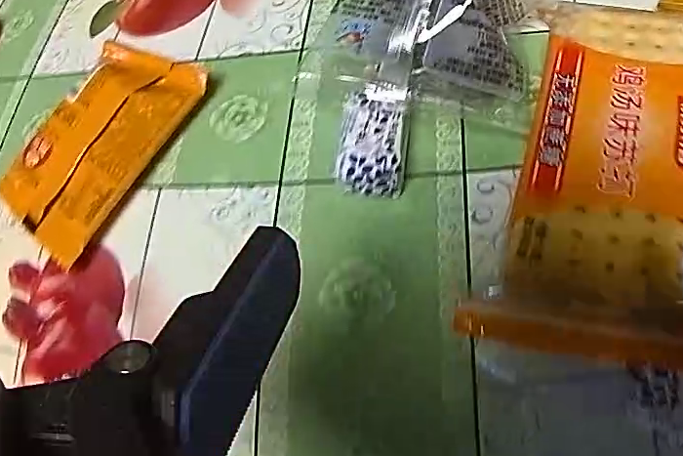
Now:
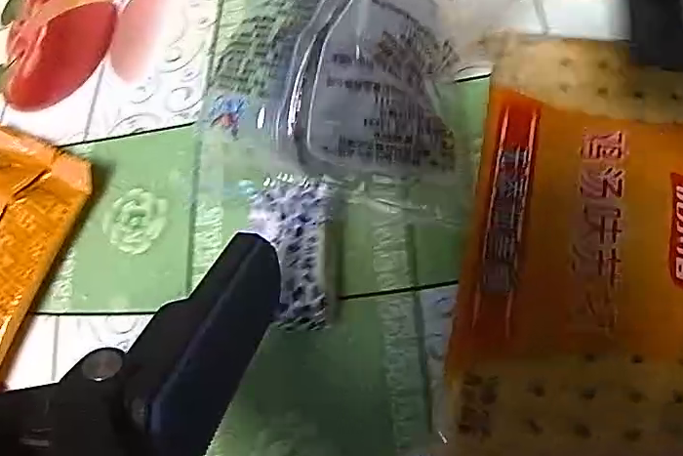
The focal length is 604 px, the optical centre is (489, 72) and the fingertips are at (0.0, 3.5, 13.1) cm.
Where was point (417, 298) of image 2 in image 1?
[464, 179]
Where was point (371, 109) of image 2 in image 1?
[473, 41]
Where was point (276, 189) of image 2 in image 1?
[376, 92]
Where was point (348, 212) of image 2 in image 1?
[417, 117]
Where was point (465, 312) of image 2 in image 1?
[527, 177]
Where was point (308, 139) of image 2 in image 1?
[424, 56]
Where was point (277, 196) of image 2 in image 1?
[373, 97]
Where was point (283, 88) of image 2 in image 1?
[407, 17]
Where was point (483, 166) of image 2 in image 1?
[543, 85]
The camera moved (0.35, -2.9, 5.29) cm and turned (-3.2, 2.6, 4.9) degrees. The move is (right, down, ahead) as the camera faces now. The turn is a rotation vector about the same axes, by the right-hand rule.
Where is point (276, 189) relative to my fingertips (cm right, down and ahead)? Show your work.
Match in image 1: (376, 92)
Lens distortion: large, but it has little effect on this depth
Corrected for the turn = (376, 92) rotated by (3.2, -2.6, -4.9) degrees = (348, 69)
Disparity in y = 69 - 189 = -120 px
Pixels from centre = 69 - 72 = -3 px
Depth = (focal length * move down - pixels from centre * move ahead) / disparity = (604 * (-2.9) - (-3) * 5.29) / (-120) = (-1751.6 - (-15.87)) / (-120) = -1735.73 / (-120) = 14.5 cm
Right of the camera: about -5.4 cm
Down from the camera: about 3.0 cm
Offset = (right, down, depth) - fingertips = (-5.4, 3.0, 14.5) - (0.0, 3.5, 13.1) = (-5.4, -0.5, 1.4) cm
Between the fingers? no
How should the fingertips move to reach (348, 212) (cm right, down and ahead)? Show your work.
Match in image 1: (417, 117)
Lens distortion: small
Corrected for the turn = (417, 117) rotated by (3.2, -2.6, -4.9) degrees = (392, 91)
Disparity in y = 91 - 212 = -121 px
Pixels from centre = 91 - 72 = 19 px
Depth = (focal length * move down - pixels from centre * move ahead) / disparity = (604 * (-2.9) - 19 * 5.29) / (-121) = (-1751.6 - 100.51) / (-121) = -1852.11 / (-121) = 15.3 cm
Right of the camera: about -3.7 cm
Down from the camera: about 3.7 cm
Offset = (right, down, depth) - fingertips = (-3.7, 3.7, 15.3) - (0.0, 3.5, 13.1) = (-3.7, 0.2, 2.2) cm
Between the fingers? no
